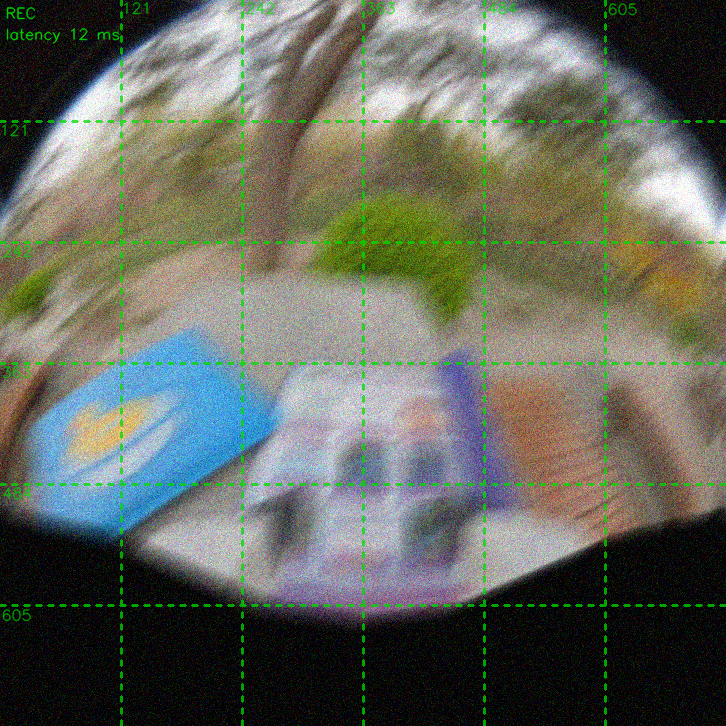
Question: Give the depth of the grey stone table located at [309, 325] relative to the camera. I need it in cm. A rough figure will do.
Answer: 48 cm

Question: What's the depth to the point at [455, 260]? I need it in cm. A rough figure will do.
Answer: 151 cm

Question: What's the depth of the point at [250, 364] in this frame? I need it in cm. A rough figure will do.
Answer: 37 cm

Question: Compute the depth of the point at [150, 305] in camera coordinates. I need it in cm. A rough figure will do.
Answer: 203 cm

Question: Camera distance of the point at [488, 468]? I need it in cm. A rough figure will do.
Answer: 23 cm

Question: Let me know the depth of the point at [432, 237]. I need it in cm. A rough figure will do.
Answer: 144 cm

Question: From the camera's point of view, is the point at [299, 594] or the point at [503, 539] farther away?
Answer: the point at [299, 594]

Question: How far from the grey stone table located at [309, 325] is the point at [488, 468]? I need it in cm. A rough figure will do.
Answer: 37 cm

